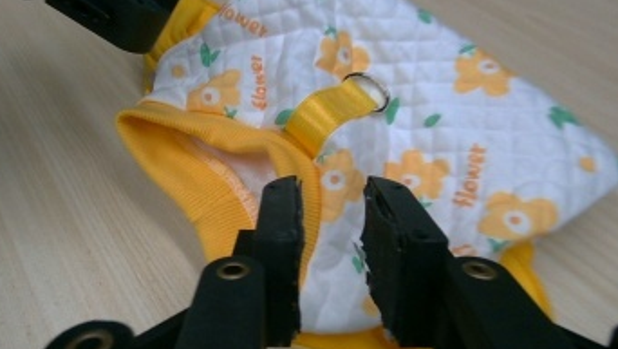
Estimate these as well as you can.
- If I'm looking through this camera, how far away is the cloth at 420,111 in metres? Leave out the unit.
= 0.180
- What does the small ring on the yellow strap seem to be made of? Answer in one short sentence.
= It seems to be made of silver-coloured metal.
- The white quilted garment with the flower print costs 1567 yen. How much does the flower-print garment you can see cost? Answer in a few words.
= 1567 yen
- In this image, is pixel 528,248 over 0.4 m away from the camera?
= no
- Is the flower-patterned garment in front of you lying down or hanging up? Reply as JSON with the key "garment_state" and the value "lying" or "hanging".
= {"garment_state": "lying"}
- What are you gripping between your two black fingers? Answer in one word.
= Nothing
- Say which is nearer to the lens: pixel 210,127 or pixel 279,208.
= pixel 279,208
